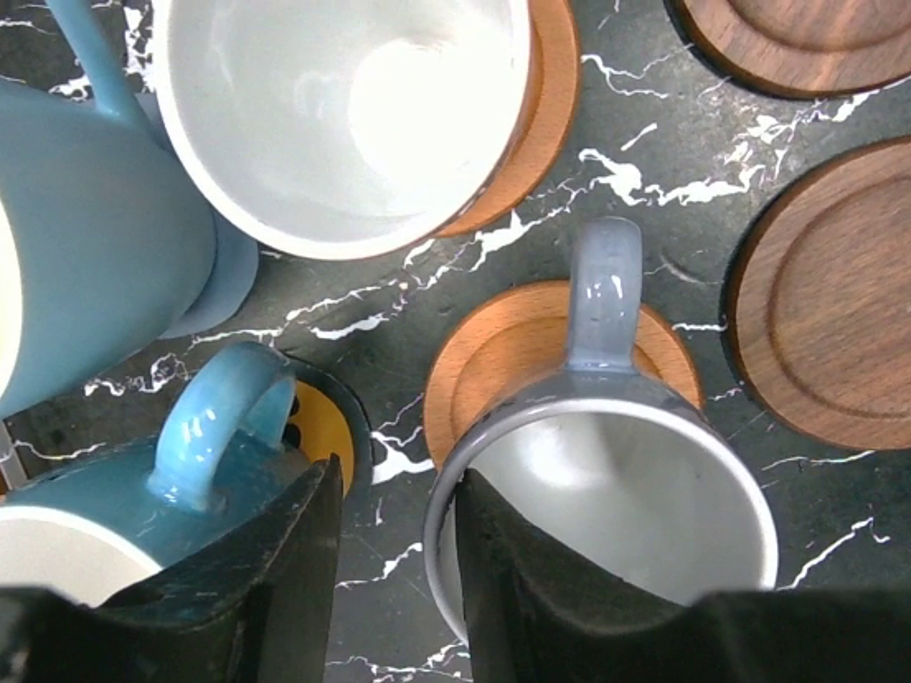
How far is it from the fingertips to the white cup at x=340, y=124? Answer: 0.104 m
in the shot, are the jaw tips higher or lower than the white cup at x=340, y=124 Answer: lower
